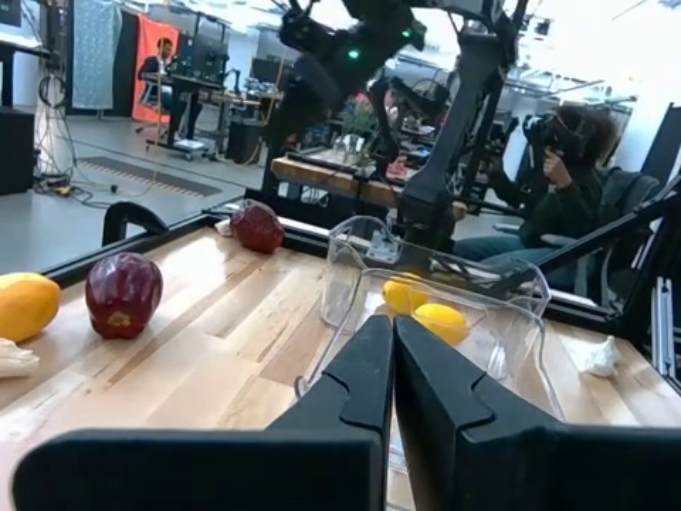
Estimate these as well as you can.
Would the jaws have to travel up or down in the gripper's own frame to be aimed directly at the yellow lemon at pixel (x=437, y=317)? down
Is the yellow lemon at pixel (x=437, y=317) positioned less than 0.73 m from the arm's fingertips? yes
